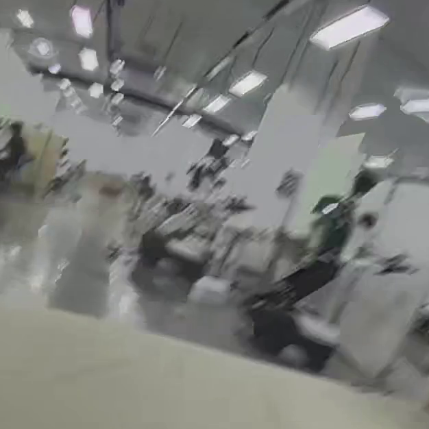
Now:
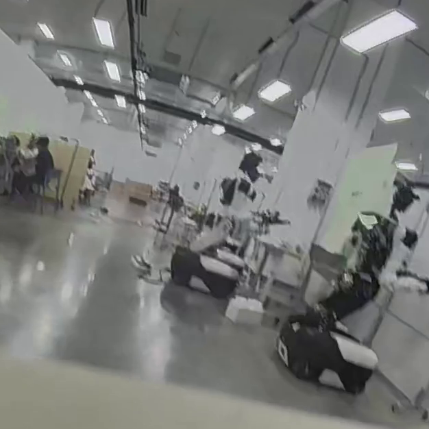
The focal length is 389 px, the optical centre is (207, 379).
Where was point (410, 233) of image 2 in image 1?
[369, 215]
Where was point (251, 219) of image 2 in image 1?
[218, 205]
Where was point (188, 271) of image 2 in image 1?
[156, 252]
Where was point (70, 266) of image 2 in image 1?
[43, 250]
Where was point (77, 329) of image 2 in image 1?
[45, 304]
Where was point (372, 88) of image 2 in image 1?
[343, 82]
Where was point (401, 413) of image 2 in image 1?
[363, 392]
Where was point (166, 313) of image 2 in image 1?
[134, 292]
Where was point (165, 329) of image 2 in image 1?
[133, 307]
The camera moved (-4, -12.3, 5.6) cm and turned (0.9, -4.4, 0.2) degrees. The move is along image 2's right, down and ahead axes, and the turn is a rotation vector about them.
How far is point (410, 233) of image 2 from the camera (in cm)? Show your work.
Same point in image 1: (369, 215)
Lens distortion: too large to triangulate
Depth: about 215.6 cm
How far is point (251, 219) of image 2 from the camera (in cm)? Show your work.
Same point in image 1: (218, 205)
Lens distortion: too large to triangulate
Depth: about 364.5 cm
